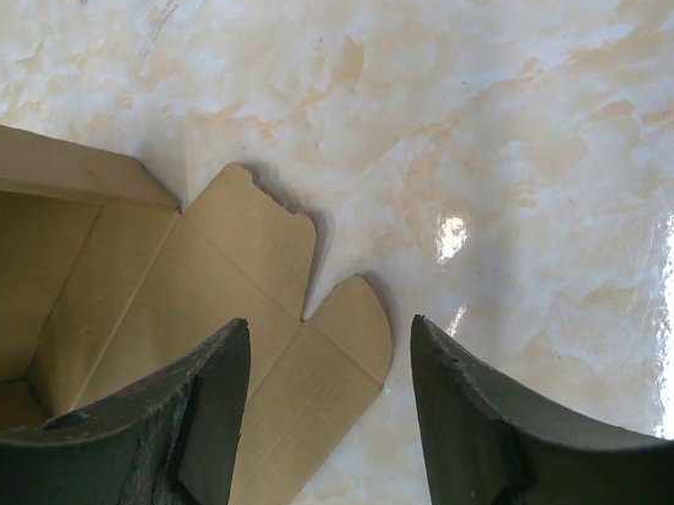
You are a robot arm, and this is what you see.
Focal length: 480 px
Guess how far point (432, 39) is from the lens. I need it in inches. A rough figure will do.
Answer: Approximately 8 in.
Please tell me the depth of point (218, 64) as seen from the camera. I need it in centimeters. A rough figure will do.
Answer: The depth is 25 cm.
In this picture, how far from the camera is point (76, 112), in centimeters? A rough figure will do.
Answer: I'd estimate 29 cm.
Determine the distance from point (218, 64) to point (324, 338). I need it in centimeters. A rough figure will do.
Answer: Looks like 15 cm.
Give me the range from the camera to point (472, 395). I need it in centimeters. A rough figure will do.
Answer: 9 cm or so.
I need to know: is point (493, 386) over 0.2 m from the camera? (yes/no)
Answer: no
